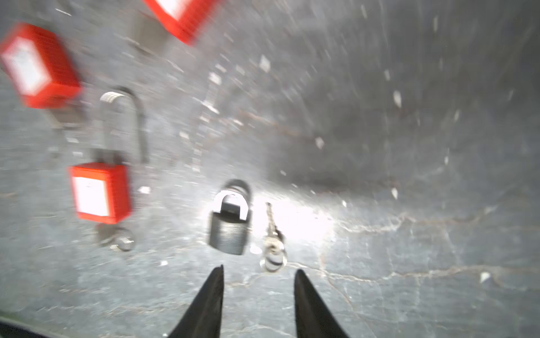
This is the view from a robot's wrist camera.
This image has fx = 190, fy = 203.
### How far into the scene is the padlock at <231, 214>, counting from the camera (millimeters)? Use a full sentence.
From the viewpoint of this photo, the padlock at <231, 214> is 154mm away.

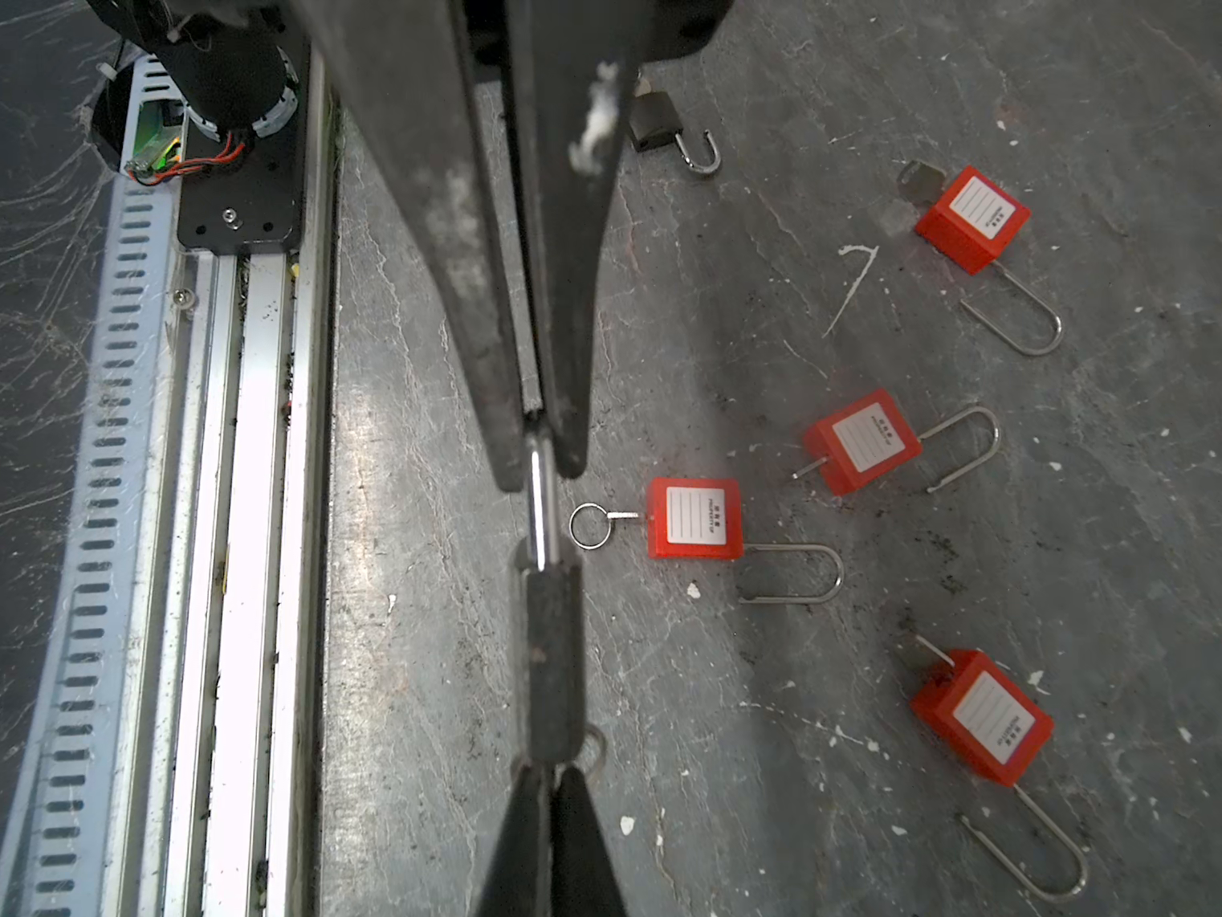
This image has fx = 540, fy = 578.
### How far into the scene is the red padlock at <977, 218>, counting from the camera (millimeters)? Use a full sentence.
From the viewpoint of this photo, the red padlock at <977, 218> is 316mm away.

